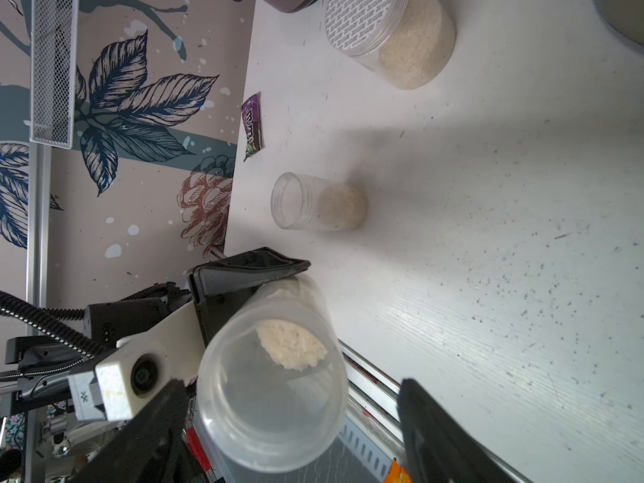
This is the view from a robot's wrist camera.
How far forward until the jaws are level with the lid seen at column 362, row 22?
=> 9.5 inches
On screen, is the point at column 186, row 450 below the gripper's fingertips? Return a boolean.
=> True
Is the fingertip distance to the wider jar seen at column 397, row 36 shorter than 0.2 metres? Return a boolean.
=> False
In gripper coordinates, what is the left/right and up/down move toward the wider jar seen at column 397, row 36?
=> 3.8 inches to the right, then 5.2 inches up
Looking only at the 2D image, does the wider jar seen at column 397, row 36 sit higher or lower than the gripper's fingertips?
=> Higher
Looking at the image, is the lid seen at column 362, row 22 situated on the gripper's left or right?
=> Right
